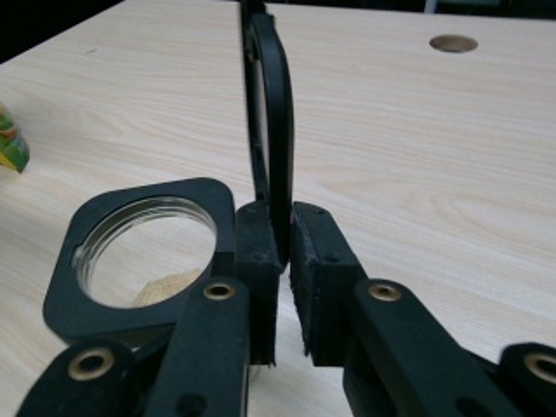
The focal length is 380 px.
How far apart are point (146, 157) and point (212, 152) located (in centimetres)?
5.9

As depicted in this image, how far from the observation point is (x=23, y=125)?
14.82 inches

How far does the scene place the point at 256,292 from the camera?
0.076m

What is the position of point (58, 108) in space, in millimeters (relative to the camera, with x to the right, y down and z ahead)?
(-243, -110, 397)

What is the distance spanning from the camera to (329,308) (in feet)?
0.256

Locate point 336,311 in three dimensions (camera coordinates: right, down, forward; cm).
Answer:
(1.2, 2.1, 7.8)

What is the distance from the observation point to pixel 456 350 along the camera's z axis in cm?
5.8

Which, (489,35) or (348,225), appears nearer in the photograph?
(348,225)

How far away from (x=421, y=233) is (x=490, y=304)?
0.057 meters

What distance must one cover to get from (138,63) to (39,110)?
0.132m

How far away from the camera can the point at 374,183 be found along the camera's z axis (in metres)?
0.286

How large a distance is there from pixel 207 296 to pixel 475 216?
23.8cm

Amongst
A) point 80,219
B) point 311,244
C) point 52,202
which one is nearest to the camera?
point 311,244

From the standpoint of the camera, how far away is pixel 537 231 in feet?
0.813

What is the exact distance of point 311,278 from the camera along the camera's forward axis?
78mm

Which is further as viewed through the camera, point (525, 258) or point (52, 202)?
point (52, 202)

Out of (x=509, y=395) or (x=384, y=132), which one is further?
(x=384, y=132)

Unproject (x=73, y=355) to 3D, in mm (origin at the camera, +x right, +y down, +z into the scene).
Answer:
(-32, 23, 56)

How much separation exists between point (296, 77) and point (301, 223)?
0.347m

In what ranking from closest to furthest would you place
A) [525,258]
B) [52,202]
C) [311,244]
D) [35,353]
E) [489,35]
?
[311,244]
[35,353]
[525,258]
[52,202]
[489,35]

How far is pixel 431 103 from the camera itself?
1.172ft

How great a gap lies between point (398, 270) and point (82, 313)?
0.177m

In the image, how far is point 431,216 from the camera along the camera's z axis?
0.261 metres
